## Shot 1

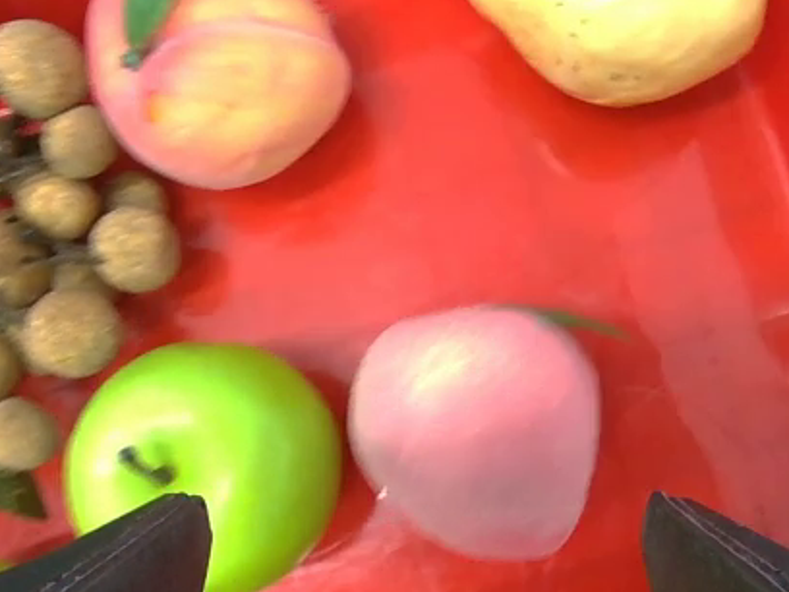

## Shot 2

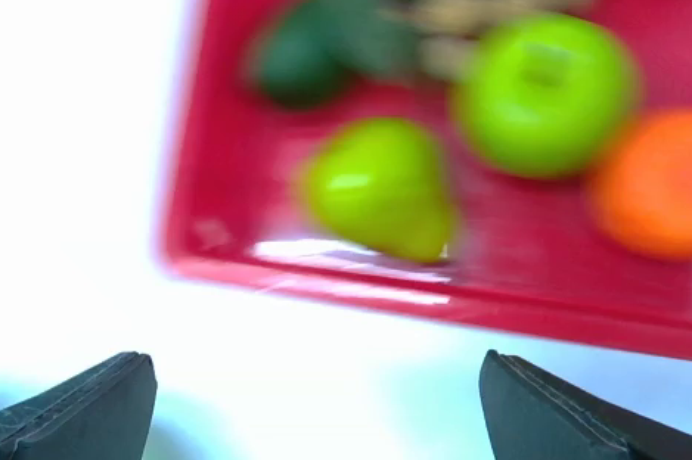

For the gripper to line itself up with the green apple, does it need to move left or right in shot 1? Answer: left
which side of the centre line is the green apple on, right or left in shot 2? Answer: right
